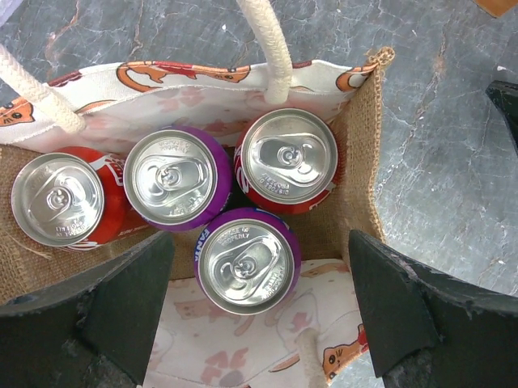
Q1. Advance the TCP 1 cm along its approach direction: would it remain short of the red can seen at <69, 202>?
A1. yes

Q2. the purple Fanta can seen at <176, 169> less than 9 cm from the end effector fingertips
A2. yes

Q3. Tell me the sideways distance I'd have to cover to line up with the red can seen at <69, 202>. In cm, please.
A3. 10.8 cm to the left

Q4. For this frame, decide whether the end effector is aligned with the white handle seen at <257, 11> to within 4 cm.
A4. no

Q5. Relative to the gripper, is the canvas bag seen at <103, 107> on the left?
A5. yes

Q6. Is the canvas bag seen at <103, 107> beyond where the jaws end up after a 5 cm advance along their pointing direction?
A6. yes

